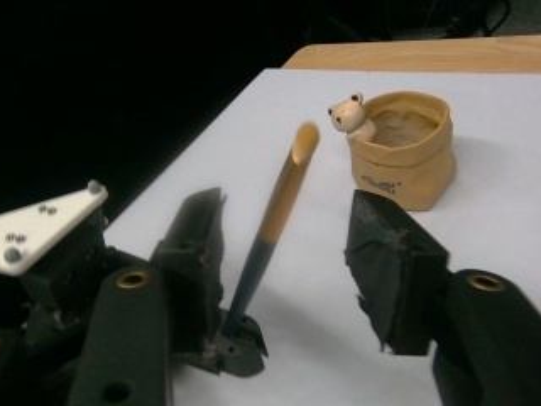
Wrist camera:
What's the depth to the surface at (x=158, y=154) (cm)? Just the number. 115.4
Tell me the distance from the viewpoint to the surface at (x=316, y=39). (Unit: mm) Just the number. 1477
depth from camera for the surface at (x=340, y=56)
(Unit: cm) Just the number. 58.1
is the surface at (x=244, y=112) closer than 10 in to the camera No.
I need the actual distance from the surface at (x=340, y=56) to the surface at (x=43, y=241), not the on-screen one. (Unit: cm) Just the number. 53.0
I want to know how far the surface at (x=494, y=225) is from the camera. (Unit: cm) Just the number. 28.4
